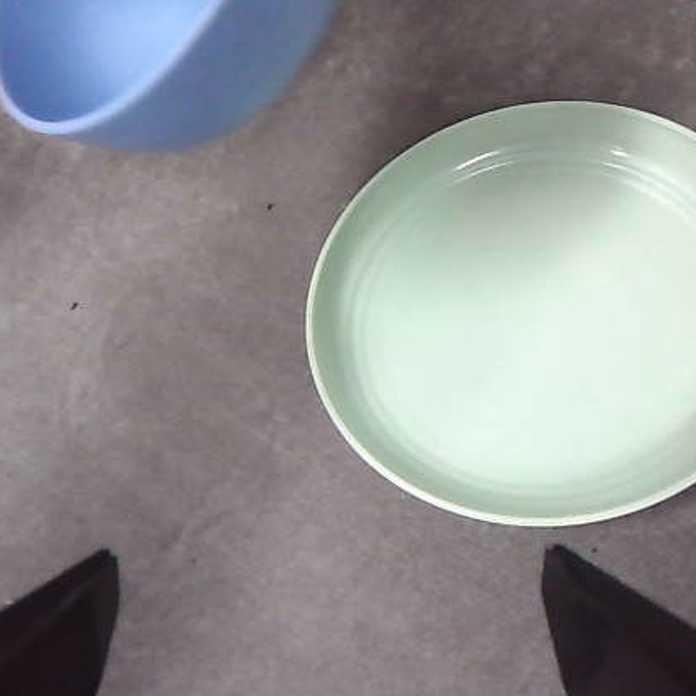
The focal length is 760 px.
Operator: Which one, up or down in the camera frame, makes the tool point straight at the blue bowl at 120,68?
Robot: up
Operator: Determine how far the end effector tips are from the green plate at 555,307. I need it in meters.
Robot: 0.250 meters
Operator: How far into the scene is the blue bowl at 120,68, counting from the camera in meters?
Robot: 0.318 meters
Operator: need to line the fingers up with the blue bowl at 120,68, which way, left or right?
Robot: left
